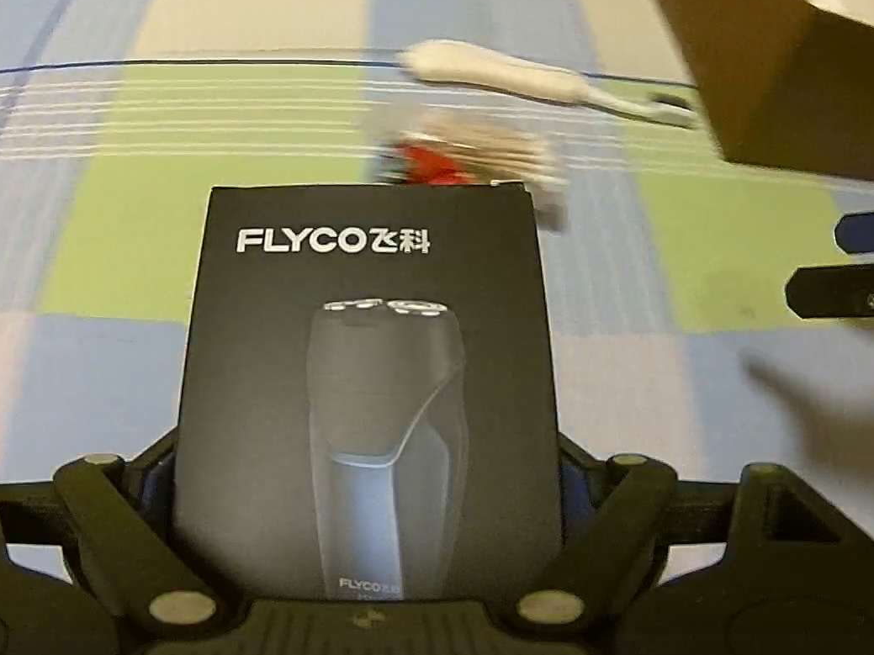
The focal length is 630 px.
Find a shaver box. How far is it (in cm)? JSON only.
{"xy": [370, 446], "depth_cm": 11.5}
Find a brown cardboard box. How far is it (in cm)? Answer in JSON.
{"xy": [828, 48], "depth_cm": 23.8}
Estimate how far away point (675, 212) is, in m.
0.303
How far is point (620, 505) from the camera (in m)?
0.079
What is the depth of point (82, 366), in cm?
24.9
